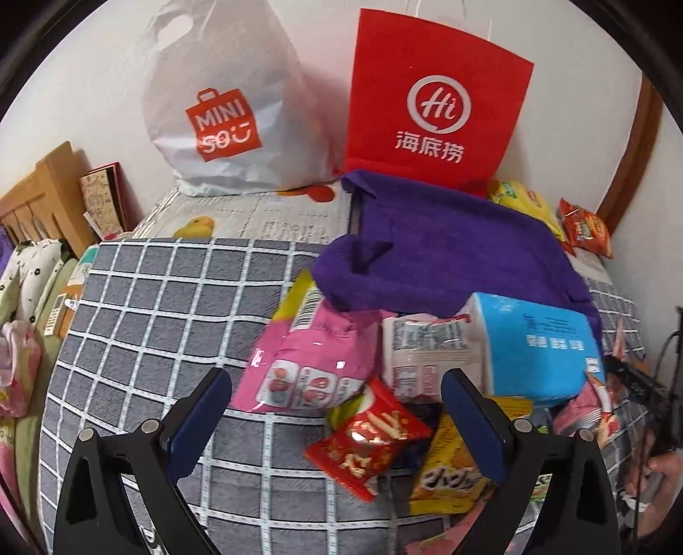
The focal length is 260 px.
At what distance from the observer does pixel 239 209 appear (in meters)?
0.313

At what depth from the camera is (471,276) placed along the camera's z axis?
0.267 meters

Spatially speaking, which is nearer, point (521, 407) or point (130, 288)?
point (521, 407)

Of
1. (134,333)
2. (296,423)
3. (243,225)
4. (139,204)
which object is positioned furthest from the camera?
(139,204)

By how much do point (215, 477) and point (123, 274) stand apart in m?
0.228

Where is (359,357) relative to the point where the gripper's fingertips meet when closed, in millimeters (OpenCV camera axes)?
(14, 2, 24)

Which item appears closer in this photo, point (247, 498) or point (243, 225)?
point (247, 498)

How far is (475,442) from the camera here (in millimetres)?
73

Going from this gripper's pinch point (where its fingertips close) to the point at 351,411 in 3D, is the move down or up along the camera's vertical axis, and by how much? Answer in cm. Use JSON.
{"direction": "down", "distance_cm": 3.6}

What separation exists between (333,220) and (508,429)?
0.290 m

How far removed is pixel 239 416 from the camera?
164 millimetres

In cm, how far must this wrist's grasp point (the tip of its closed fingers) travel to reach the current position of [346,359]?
2.0

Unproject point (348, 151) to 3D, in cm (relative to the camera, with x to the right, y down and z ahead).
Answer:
(1.6, -19.9, 32.2)

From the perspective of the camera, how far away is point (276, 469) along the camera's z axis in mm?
144

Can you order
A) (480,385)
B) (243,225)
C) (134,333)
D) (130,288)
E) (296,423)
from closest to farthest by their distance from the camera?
(480,385)
(296,423)
(134,333)
(130,288)
(243,225)

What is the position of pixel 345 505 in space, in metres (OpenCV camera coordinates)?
(0.006, 0.135, 0.131)

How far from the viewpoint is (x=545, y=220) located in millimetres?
345

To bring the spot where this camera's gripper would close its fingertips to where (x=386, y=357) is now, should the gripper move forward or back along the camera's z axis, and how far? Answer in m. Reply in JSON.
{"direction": "forward", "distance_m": 0.052}

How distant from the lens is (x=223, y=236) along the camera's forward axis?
27.8 cm

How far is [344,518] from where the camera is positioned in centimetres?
12.4

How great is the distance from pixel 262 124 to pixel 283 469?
33.8 cm

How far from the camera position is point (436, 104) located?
24.8 cm

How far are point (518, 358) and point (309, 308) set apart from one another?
150mm

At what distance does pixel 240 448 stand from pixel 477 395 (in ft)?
0.496

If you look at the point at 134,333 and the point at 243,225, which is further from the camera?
the point at 243,225

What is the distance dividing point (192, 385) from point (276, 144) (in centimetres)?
27.9

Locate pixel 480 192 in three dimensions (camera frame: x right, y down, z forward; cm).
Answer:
(21.9, -15.9, 33.4)
